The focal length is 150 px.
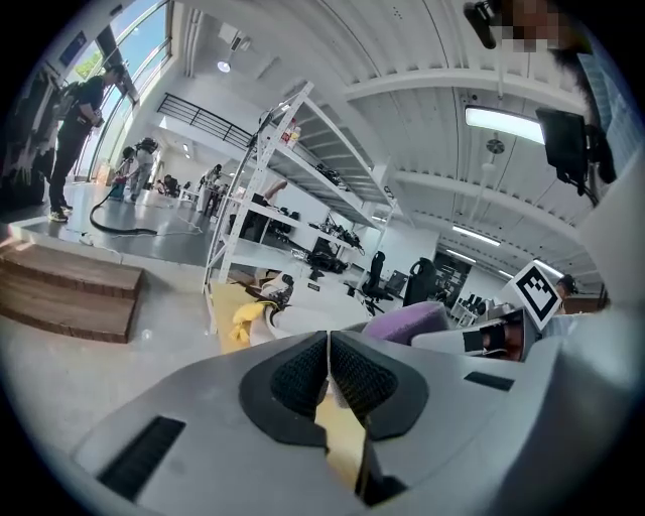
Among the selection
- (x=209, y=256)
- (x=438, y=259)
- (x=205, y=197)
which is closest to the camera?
(x=209, y=256)

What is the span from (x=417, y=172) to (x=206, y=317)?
12.854ft

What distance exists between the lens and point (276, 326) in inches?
11.68

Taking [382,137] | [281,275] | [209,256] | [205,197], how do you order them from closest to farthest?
[281,275] → [209,256] → [382,137] → [205,197]

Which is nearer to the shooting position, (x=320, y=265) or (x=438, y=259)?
(x=320, y=265)

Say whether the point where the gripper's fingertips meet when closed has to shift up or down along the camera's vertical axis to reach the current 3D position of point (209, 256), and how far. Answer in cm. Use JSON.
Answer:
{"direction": "up", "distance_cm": 6.3}

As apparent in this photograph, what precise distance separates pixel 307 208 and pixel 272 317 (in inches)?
197.91

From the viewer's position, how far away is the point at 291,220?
113.0cm

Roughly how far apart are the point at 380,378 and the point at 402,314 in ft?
0.449

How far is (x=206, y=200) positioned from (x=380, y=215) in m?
5.534

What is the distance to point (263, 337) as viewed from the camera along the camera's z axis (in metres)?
0.280

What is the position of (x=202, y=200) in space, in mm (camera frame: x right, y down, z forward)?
(-3530, -1647, 3507)

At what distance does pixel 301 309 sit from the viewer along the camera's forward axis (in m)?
0.379

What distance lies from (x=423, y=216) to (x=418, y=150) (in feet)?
9.042

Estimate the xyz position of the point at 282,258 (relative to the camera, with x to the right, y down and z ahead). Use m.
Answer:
(-0.414, 0.010, 1.439)

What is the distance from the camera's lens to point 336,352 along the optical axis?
94 mm

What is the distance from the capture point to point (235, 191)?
1.217m

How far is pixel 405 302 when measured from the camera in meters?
1.216

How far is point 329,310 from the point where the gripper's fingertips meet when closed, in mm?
341

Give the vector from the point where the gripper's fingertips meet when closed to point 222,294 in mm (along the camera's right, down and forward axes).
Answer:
(-327, 62, 302)

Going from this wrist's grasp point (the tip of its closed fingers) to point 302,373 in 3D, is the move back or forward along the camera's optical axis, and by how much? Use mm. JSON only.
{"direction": "back", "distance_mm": 39}

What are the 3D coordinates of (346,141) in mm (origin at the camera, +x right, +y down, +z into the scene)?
(181, -1021, 1146)

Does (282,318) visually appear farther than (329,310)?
No

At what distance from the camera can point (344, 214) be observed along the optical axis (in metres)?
2.283

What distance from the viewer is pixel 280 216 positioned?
3.401 feet

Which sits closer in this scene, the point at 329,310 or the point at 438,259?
the point at 329,310

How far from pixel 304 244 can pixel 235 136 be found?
512.5 centimetres
